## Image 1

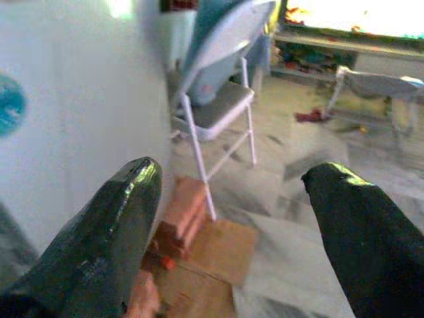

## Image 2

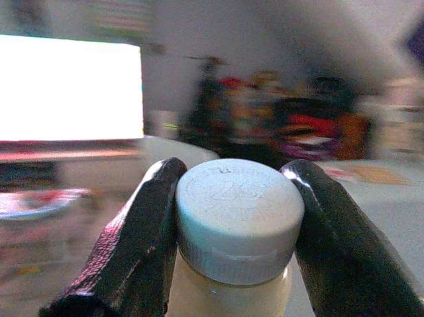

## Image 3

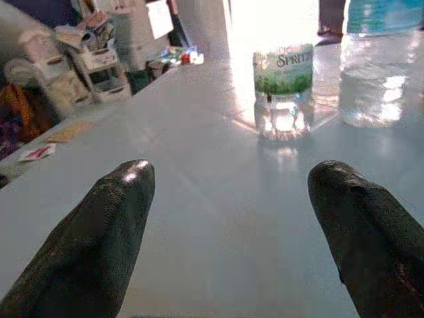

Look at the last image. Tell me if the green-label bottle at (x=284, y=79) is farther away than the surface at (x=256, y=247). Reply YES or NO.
YES.
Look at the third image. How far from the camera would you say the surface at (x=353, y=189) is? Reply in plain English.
The camera depth at the surface at (x=353, y=189) is 7.4cm.
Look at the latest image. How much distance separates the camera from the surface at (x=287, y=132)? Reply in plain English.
The photo places the surface at (x=287, y=132) at a depth of 28.9cm.
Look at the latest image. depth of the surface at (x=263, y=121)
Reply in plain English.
From the lens, the surface at (x=263, y=121) is about 31.2cm away.
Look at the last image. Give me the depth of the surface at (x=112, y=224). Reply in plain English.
Relative to the camera, the surface at (x=112, y=224) sits at a depth of 6.5cm.
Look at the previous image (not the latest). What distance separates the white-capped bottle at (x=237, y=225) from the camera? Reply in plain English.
The camera's distance to the white-capped bottle at (x=237, y=225) comes out to 6.5cm.
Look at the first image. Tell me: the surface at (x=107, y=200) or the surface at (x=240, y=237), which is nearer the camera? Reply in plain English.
Of the two, the surface at (x=107, y=200) and the surface at (x=240, y=237), the one nearest the camera is the surface at (x=107, y=200).
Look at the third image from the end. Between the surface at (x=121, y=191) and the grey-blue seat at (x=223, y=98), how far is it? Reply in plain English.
The surface at (x=121, y=191) lies at a distance from the grey-blue seat at (x=223, y=98) of about 95.4cm.
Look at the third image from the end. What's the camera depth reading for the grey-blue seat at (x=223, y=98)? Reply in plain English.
Along the camera's viewing axis, the grey-blue seat at (x=223, y=98) is 99.7cm out.
